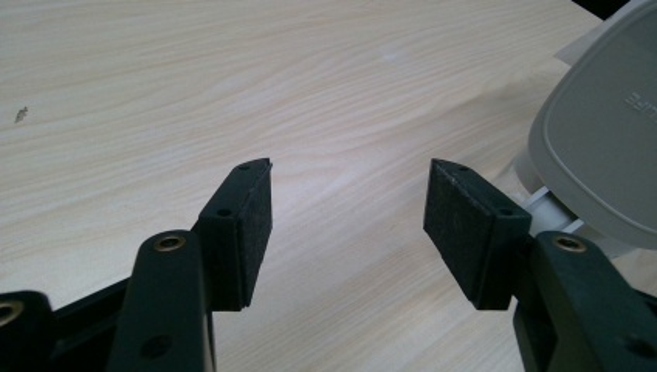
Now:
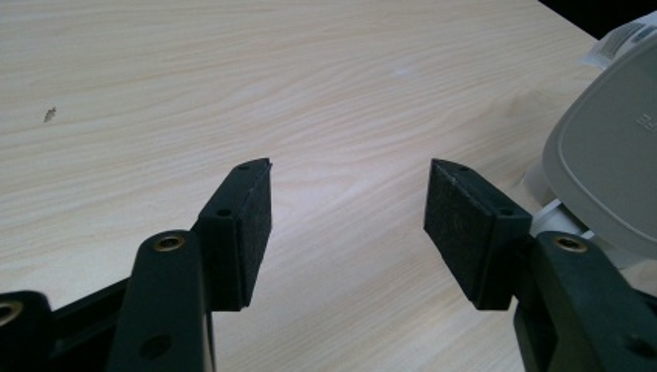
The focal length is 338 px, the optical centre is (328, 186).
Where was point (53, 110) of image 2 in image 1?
[24, 110]
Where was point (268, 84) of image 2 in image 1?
[250, 75]
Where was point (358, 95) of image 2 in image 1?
[344, 83]
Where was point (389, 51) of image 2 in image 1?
[377, 36]
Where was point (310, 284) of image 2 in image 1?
[293, 281]
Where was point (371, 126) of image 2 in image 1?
[357, 114]
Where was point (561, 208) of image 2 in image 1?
[549, 196]
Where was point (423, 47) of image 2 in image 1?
[413, 30]
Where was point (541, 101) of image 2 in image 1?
[536, 82]
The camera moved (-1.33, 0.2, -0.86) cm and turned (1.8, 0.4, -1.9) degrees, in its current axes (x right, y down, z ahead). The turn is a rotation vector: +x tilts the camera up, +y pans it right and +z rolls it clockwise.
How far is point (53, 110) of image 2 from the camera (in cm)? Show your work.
Match in image 1: (24, 110)
Lens distortion: small
With the camera's turn undone = (24, 110) rotated by (-1.8, -0.4, 1.9) degrees = (24, 111)
Shift in x = 24 - 53 = -29 px
Pixels from centre = 24 - 328 = -304 px
Depth = (focal length × move right - pixels from centre × move ahead) / shift = (338 × (-1.33) - (-304) × (-0.86)) / (-29) = (-449.54 - 261.44) / (-29) = -710.98 / (-29) = 24.5 cm
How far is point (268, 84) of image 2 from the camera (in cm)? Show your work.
Match in image 1: (250, 75)
Lens distortion: small
With the camera's turn undone = (250, 75) rotated by (-1.8, -0.4, 1.9) degrees = (252, 84)
Shift in x = 252 - 268 = -16 px
Pixels from centre = 252 - 328 = -76 px
Depth = (focal length × move right - pixels from centre × move ahead) / shift = (338 × (-1.33) - (-76) × (-0.86)) / (-16) = (-449.54 - 65.36) / (-16) = -514.9 / (-16) = 32.2 cm
